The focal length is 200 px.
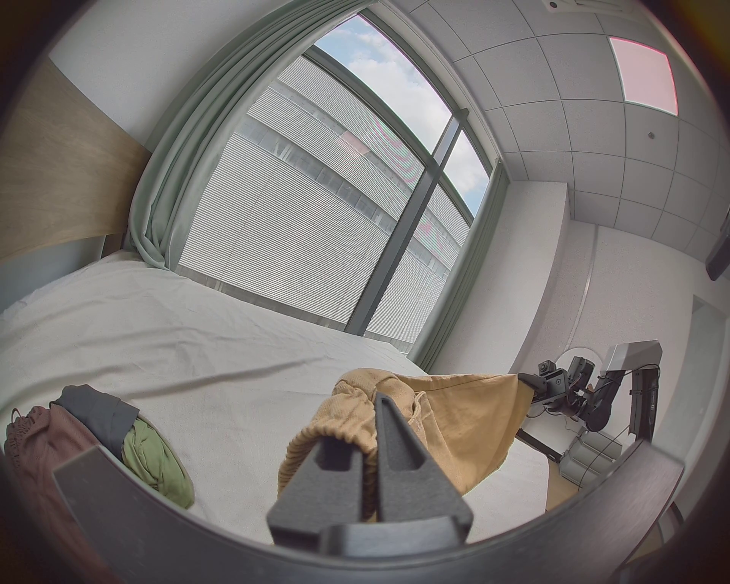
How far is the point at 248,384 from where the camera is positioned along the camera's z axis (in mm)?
444

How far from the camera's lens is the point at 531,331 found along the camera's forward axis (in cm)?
159.1

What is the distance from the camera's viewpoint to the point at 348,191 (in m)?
1.264

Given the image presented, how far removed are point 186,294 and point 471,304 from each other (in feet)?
7.915

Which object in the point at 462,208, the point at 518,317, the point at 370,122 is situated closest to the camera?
the point at 370,122

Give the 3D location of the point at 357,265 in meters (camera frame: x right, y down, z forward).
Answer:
(-0.045, -0.200, 1.492)

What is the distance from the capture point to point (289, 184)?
1.034m

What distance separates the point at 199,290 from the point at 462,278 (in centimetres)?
216.0

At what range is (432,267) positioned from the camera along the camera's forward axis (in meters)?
1.830

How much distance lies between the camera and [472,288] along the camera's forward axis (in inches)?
82.53

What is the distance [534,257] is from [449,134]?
1.547 metres

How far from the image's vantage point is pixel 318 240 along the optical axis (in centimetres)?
125.1

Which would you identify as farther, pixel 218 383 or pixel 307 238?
pixel 307 238

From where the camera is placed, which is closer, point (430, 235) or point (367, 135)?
point (367, 135)

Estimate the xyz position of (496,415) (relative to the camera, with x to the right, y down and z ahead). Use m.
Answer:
(0.191, 0.178, 0.222)

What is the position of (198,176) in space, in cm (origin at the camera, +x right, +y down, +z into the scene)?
(-77.1, -53.9, 66.4)

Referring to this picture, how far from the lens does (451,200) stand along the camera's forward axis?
1814 mm

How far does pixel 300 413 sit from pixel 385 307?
1267 millimetres

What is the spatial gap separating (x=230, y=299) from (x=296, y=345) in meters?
0.443

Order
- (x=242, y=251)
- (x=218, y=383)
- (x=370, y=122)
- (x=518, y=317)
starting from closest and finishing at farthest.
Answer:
(x=218, y=383) → (x=242, y=251) → (x=370, y=122) → (x=518, y=317)

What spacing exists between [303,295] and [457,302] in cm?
158.0

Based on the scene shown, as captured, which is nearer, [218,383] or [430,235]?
[218,383]

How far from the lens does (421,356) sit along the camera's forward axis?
6.286 feet
